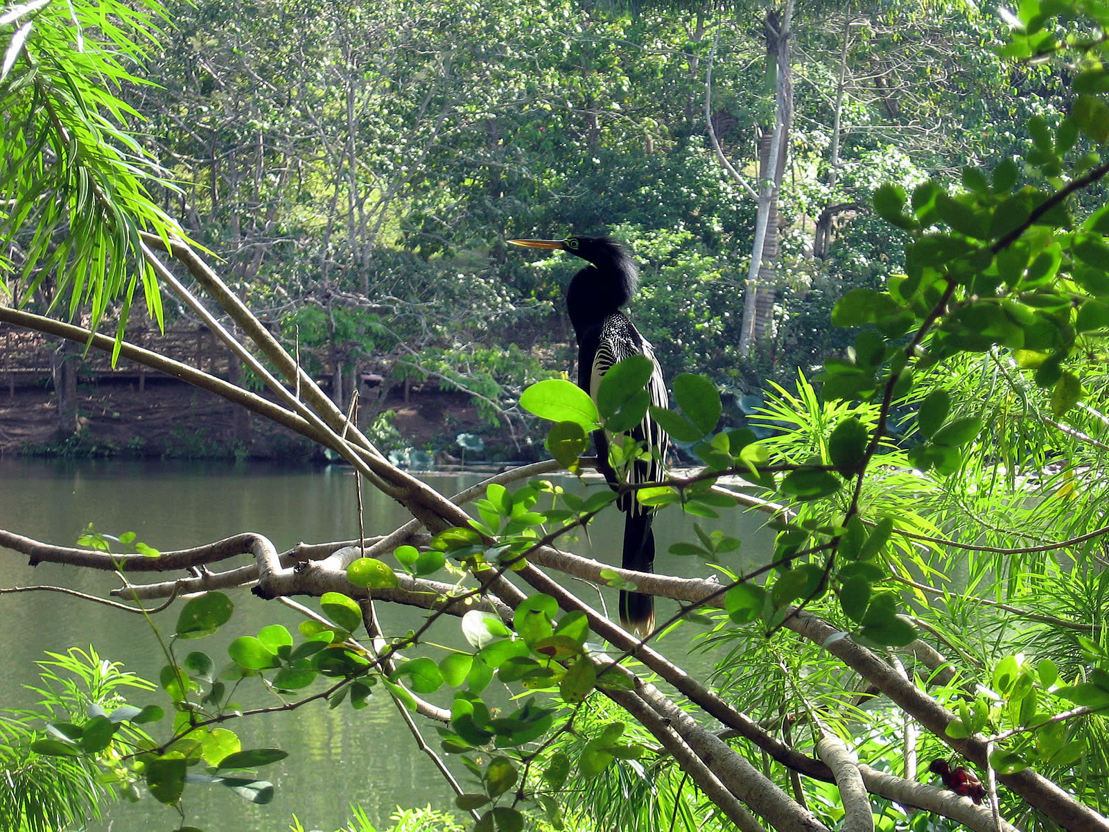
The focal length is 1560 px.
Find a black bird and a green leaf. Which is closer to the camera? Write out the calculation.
Black bird: at (595, 360), depth: about 275.4 cm
Green leaf: at (560, 403), depth: about 125.5 cm
Depths: 125.5 < 275.4
Closer: green leaf
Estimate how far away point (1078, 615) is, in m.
1.711
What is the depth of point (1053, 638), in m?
1.724
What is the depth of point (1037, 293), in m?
1.237
